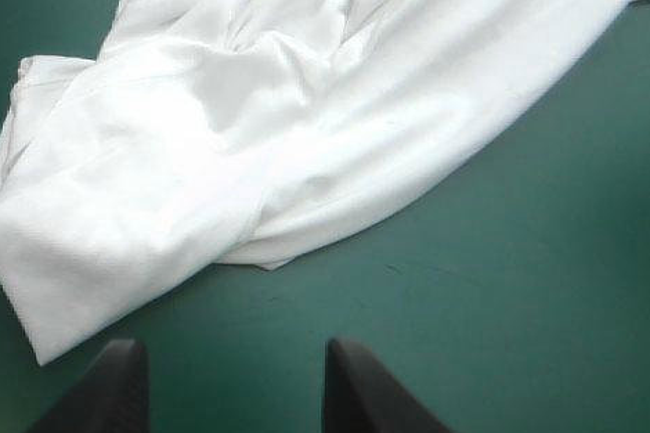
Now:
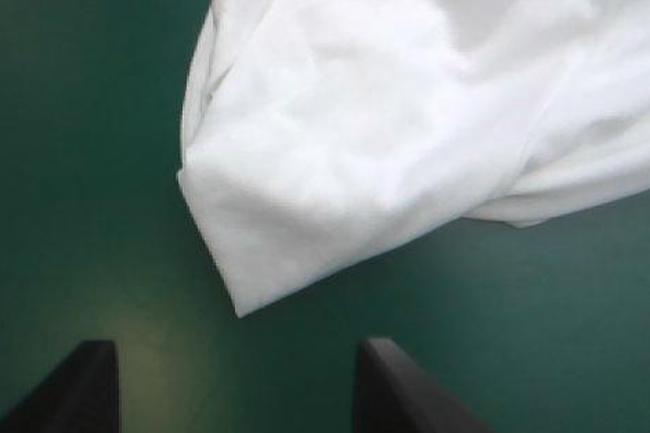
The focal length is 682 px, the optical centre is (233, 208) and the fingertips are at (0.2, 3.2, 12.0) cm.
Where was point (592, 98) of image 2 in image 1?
[307, 163]
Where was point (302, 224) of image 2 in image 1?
[90, 269]
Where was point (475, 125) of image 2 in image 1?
[224, 184]
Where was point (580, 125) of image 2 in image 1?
[299, 182]
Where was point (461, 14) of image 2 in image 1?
[213, 103]
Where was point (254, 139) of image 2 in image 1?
[47, 200]
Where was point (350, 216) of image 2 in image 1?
[130, 259]
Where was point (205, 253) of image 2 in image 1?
[7, 306]
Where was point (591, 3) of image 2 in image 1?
[303, 94]
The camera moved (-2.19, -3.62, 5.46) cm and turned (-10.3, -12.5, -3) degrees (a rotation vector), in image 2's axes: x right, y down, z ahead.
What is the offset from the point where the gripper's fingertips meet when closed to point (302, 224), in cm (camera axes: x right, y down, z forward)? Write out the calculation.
In image 1: (90, 269)
Lens distortion: small
Without the rotation = (90, 269) rotated by (10.3, 12.5, 3) degrees = (241, 142)
Parallax in y = 142 - 224 = -82 px
Pixels from centre = 142 - 208 = -66 px
Depth = (focal length * move down - pixels from centre * move ahead) / parallax = (682 * (-3.62) - (-66) * 5.46) / (-82) = (-2468.84 - (-360.36)) / (-82) = -2108.48 / (-82) = 25.7 cm
Right of the camera = (x - centre x) * depth / focal length = (302 - 233) * 25.7 / 682 = 2.6 cm
Down from the camera = (y - centre y) * depth / focal length = (224 - 208) * 25.7 / 682 = 0.6 cm
Offset = (right, down, depth) - fingertips = (2.6, 0.6, 25.7) - (0.2, 3.2, 12.0) = (2.4, -2.6, 13.7) cm
Between the fingers? no
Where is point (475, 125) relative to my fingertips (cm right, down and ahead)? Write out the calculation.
In image 1: (224, 184)
Lens distortion: small
Without the rotation = (224, 184) rotated by (10.3, 12.5, 3) degrees = (381, 60)
Parallax in x = 381 - 475 = -94 px
Pixels from centre = 381 - 233 = 148 px
Depth = (focal length * move right - pixels from centre * move ahead) / parallax = (682 * (-2.19) - 148 * 5.46) / (-94) = (-1493.58 - 808.08) / (-94) = -2301.66 / (-94) = 24.5 cm
Right of the camera = (x - centre x) * depth / focal length = (475 - 233) * 24.5 / 682 = 8.7 cm
Down from the camera = (y - centre y) * depth / focal length = (125 - 208) * 24.5 / 682 = -3.0 cm
Offset = (right, down, depth) - fingertips = (8.7, -3.0, 24.5) - (0.2, 3.2, 12.0) = (8.5, -6.2, 12.5) cm
Between the fingers? no
